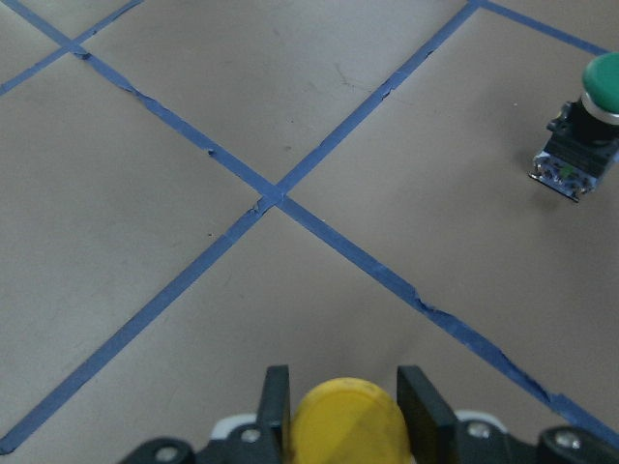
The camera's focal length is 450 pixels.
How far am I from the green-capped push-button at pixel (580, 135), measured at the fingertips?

186 mm

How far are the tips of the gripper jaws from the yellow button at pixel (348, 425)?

21 mm

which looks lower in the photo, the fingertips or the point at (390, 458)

the point at (390, 458)

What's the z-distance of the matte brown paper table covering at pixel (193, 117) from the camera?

324 mm

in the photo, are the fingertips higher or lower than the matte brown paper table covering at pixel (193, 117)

lower

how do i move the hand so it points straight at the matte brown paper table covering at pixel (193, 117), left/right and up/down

97 mm to the left, then 121 mm up

